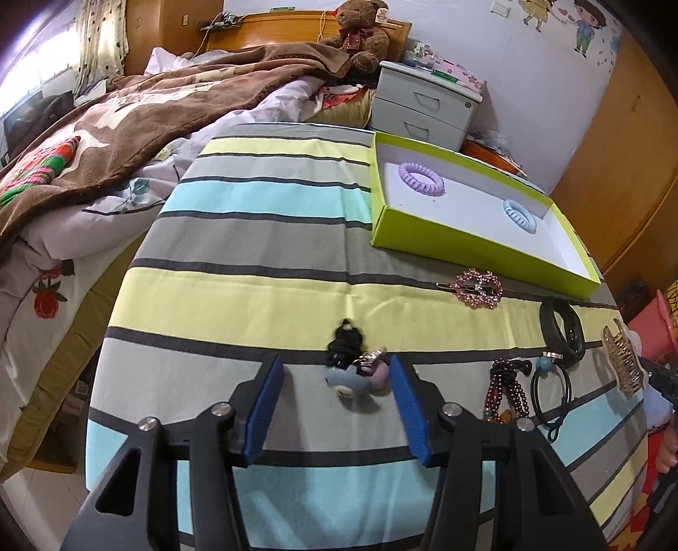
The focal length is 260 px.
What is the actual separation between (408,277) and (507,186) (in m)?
0.232

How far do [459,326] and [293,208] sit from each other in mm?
146

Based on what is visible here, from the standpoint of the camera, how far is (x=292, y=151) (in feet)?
0.808

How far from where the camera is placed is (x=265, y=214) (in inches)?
7.18

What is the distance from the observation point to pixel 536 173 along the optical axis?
1.015 m

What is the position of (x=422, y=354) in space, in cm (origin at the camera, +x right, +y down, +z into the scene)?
(4.9, 3.5, 13.9)

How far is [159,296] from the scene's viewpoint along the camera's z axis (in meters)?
0.131

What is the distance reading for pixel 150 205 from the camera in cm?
30.5

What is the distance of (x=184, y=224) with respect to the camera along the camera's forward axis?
16.6 cm

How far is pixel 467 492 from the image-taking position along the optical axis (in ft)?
0.141

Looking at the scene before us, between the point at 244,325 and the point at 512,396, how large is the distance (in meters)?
0.164

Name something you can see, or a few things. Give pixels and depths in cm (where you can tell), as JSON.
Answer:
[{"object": "black band", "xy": [561, 331]}, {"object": "purple coil hair tie", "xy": [420, 176]}, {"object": "nightstand", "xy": [428, 106], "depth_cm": 74.6}, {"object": "black scrunchie", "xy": [351, 368], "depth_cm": 11.6}, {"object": "green box", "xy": [466, 243], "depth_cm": 16.4}, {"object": "beaded bracelet", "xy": [506, 394]}]

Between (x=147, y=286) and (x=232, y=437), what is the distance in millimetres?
120

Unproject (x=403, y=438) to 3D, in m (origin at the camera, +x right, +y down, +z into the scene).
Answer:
(0.034, 0.073, 0.111)

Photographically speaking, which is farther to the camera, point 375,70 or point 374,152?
point 375,70

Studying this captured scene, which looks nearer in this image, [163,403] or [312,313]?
[163,403]

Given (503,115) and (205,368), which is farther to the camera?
(503,115)

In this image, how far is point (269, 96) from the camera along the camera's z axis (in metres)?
0.503
